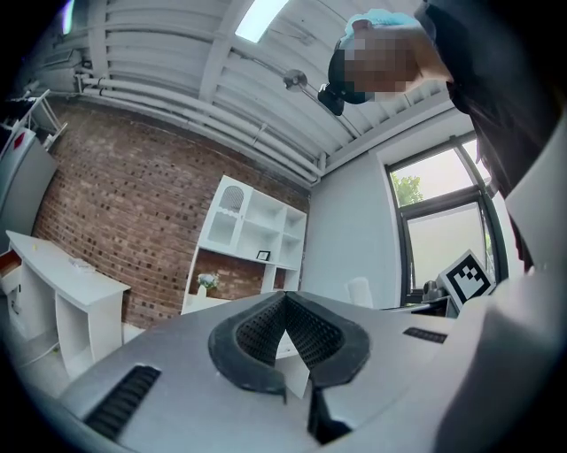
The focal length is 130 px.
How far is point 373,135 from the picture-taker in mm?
1264

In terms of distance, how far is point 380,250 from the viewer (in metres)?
1.08

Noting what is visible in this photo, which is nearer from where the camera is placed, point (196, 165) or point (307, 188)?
point (196, 165)

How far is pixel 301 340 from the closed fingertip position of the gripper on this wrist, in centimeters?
4.3

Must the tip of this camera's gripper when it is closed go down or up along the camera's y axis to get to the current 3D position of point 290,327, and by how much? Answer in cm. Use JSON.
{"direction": "down", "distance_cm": 3.1}

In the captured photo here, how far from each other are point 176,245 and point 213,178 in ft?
2.65

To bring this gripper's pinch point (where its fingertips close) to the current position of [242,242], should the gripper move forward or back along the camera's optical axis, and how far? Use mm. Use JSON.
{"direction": "forward", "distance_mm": 1209}

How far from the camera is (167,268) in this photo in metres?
0.94

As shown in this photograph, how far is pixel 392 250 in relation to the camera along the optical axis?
0.94 metres

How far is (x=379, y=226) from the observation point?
1151 millimetres

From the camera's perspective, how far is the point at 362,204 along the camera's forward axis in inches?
53.89

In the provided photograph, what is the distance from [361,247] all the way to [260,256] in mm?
1041

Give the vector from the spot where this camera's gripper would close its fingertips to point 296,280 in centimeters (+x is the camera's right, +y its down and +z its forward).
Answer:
(12.0, 52.4, 121.4)

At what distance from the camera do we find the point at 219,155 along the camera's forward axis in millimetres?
1427

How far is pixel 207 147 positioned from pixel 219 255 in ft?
4.21

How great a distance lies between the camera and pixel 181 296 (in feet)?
3.10

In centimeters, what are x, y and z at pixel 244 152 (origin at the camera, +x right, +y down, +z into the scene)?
(-53.0, -97.3, 160.7)

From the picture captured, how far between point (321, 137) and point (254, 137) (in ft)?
2.94

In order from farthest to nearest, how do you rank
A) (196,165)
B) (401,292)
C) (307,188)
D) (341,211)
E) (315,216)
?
(307,188), (315,216), (341,211), (196,165), (401,292)

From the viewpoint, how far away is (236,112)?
1370mm

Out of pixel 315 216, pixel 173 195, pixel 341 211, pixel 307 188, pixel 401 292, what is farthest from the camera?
pixel 307 188

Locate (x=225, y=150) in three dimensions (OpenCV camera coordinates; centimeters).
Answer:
(-74.0, -94.8, 148.2)

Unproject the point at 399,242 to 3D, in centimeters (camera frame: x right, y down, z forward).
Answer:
(113.1, 17.1, 106.9)

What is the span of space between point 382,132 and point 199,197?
2174 millimetres

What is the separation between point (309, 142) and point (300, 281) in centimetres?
198.3

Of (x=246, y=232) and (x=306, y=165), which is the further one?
(x=306, y=165)

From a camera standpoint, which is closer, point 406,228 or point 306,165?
point 406,228
